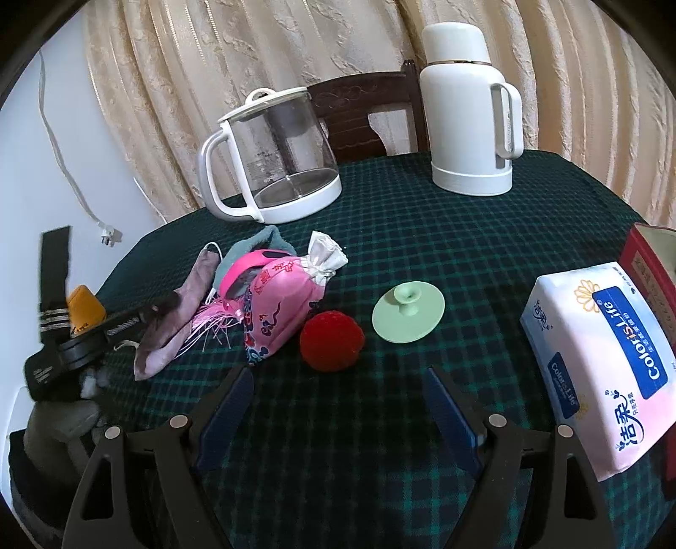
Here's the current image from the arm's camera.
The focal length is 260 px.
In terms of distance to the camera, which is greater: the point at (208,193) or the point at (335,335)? the point at (208,193)
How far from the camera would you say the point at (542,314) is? around 121 mm
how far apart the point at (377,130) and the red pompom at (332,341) around 619 mm
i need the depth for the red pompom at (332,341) around 160 mm
